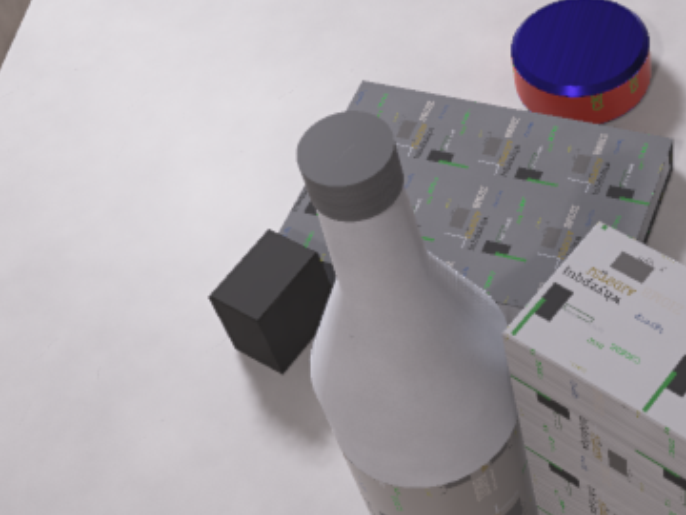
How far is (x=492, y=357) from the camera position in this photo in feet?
1.505

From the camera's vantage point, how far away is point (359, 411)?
45.7 cm

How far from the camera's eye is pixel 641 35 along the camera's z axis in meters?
0.762

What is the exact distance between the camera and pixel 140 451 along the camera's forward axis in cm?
70.2

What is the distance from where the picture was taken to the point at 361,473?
0.498m

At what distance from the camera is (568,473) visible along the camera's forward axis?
49.2 centimetres
